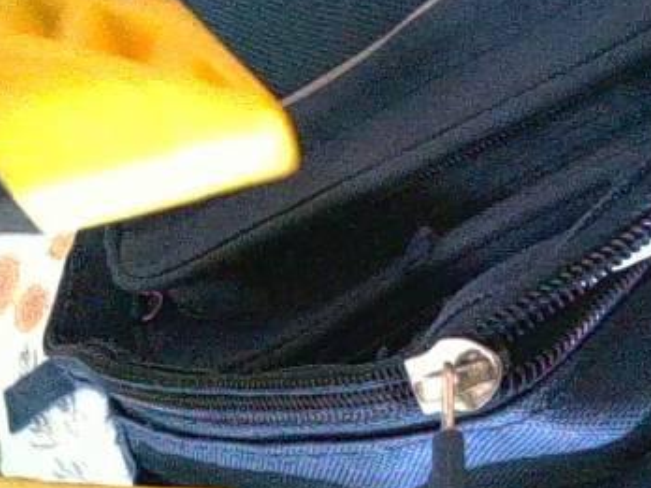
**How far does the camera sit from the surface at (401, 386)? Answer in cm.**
Around 9.9 centimeters.

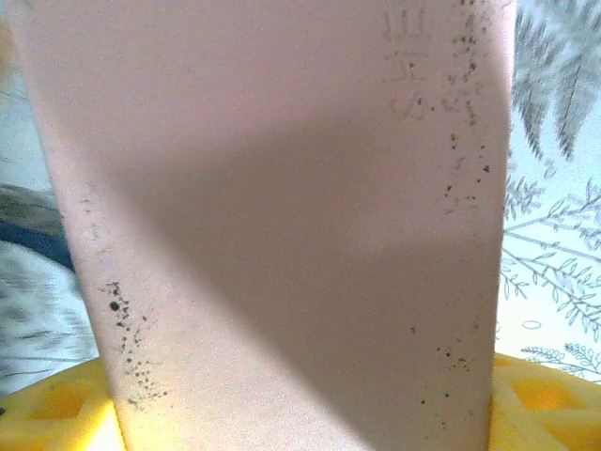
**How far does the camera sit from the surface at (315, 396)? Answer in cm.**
Around 6.0 centimeters.

